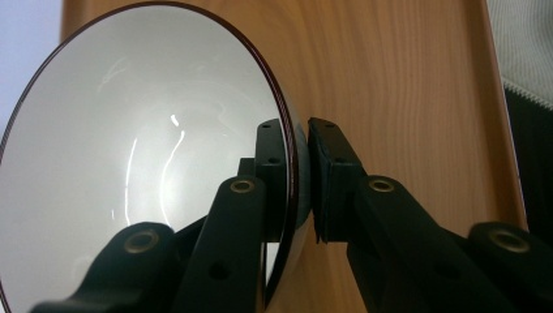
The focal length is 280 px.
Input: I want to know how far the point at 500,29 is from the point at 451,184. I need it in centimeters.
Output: About 9.0 cm apart.
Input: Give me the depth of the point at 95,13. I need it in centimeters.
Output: The camera is 21.3 cm from the point at 95,13.
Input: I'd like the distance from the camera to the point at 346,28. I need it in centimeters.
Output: Somewhere near 17.1 cm.
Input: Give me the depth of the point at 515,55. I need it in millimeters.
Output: It's 150 mm away.
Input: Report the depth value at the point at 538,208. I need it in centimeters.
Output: Its depth is about 14.0 cm.
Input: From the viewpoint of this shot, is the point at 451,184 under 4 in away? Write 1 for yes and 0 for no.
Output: 0
